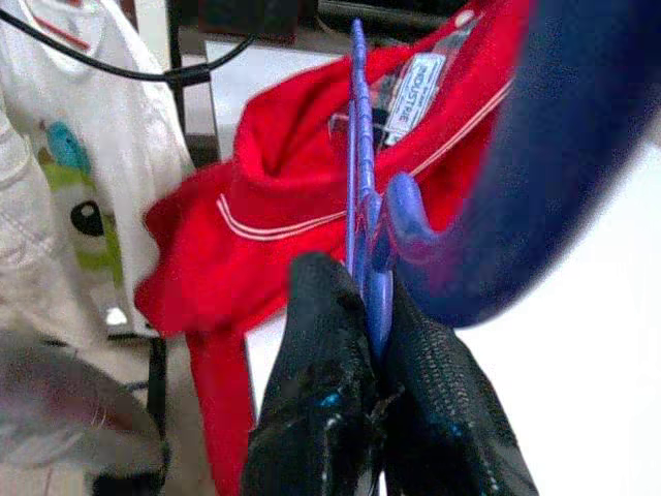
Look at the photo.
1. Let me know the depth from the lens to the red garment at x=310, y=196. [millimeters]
Approximately 222 mm.
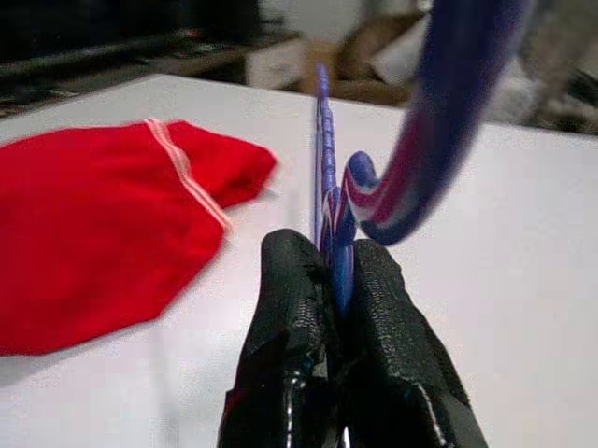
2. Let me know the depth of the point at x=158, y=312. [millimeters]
Approximately 259 mm.
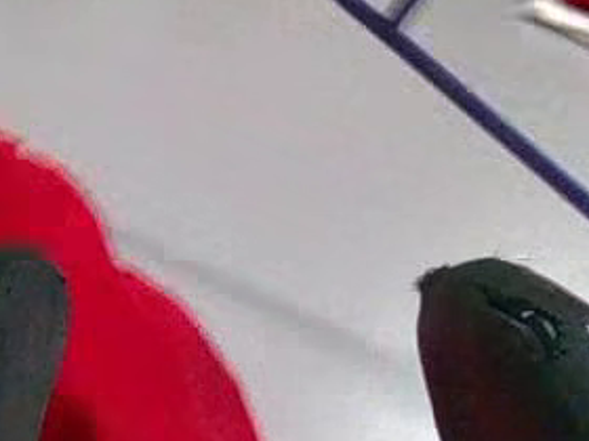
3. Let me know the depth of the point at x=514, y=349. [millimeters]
Approximately 82 mm.
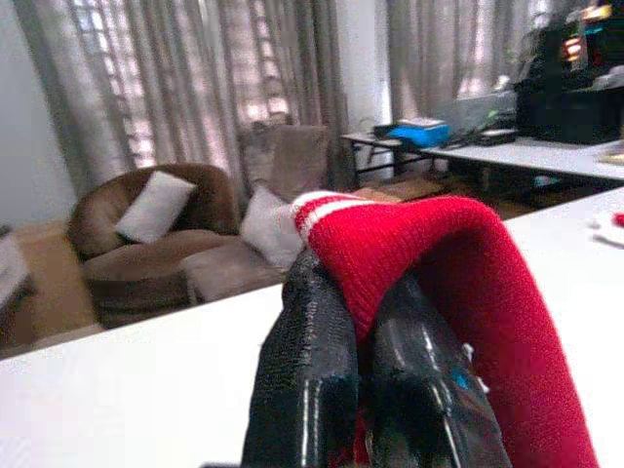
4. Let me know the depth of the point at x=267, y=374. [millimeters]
Approximately 60 mm.
